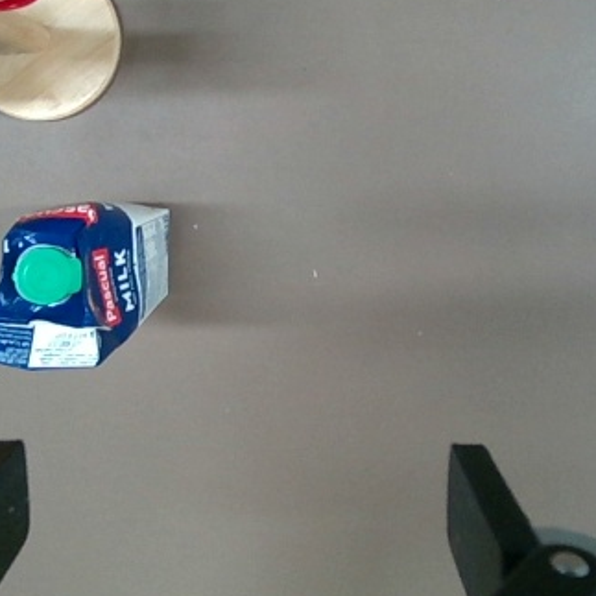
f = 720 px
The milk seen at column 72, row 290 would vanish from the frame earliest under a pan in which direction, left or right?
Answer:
right
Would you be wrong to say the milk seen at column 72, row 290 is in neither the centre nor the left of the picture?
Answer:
yes
